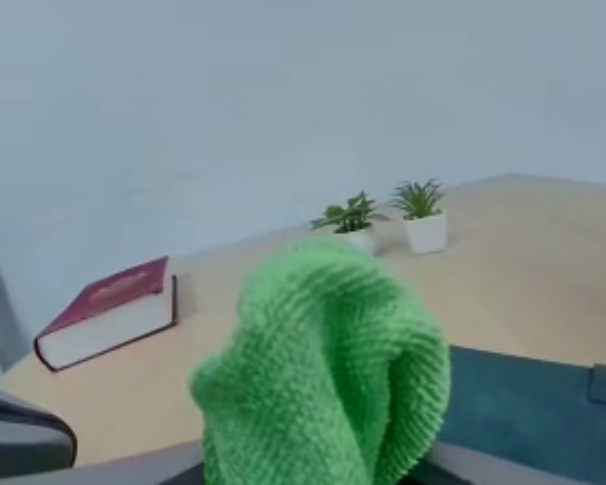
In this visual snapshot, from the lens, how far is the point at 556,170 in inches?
32.88

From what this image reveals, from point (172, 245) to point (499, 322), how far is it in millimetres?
950

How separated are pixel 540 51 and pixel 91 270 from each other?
156.9cm

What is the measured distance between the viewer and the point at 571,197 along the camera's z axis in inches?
17.78

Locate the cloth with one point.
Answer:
[318,417]

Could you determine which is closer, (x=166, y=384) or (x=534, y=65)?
(x=166, y=384)

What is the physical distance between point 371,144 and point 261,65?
37.0 centimetres

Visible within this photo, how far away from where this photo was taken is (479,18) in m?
0.769

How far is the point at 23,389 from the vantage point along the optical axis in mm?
322

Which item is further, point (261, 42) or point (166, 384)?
point (261, 42)

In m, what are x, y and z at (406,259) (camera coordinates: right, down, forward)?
(0.129, 0.020, 0.402)

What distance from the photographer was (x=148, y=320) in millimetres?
385

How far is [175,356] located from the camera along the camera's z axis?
1.043 feet

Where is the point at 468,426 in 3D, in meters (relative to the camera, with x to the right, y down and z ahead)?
(0.070, 0.078, 0.121)

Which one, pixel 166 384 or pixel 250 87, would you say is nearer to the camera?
pixel 166 384

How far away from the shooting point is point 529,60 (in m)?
0.777

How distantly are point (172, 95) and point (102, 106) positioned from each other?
0.244m

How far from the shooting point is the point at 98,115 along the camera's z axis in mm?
926
